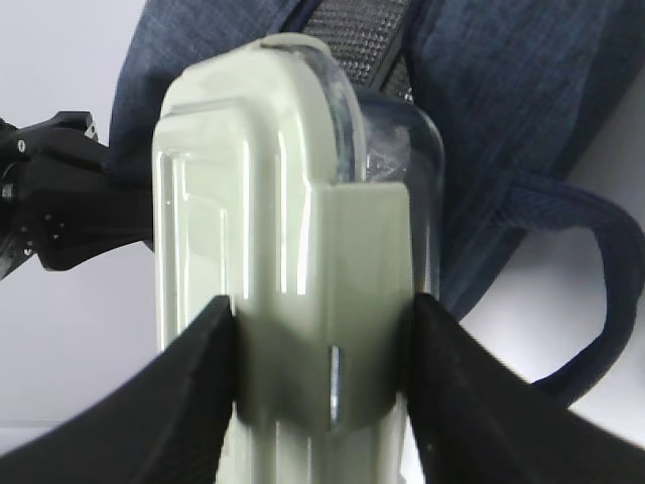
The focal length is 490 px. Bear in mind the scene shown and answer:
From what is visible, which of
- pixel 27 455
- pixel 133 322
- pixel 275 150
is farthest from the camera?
pixel 133 322

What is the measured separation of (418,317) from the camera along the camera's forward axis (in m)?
0.104

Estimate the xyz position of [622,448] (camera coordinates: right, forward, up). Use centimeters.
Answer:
(3.7, 6.2, -2.8)

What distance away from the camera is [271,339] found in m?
0.096

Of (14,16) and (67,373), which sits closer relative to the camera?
(14,16)

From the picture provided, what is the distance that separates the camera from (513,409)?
7.2cm

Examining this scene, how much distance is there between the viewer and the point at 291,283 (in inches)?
3.65

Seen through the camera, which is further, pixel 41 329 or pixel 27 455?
pixel 41 329

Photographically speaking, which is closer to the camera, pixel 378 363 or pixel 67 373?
pixel 378 363

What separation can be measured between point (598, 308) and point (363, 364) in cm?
20.5

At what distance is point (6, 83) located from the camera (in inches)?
24.63

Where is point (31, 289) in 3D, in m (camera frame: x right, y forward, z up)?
(-0.431, 0.733, -0.097)

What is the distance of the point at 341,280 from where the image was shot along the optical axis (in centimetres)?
9.1

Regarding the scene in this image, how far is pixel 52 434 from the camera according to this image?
67 mm

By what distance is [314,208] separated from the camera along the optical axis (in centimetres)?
8.9

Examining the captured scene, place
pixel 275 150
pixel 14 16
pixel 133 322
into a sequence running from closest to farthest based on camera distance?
pixel 275 150, pixel 14 16, pixel 133 322

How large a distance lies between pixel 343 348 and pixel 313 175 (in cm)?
3.3

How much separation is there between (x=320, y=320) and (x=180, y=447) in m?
0.031

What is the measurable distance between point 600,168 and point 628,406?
0.113 metres

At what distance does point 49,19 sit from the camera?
0.606 metres

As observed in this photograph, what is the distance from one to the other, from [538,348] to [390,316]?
0.222m

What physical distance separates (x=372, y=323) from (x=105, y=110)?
0.660 m

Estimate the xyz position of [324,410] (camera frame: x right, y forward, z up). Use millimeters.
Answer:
(0, 93, -35)
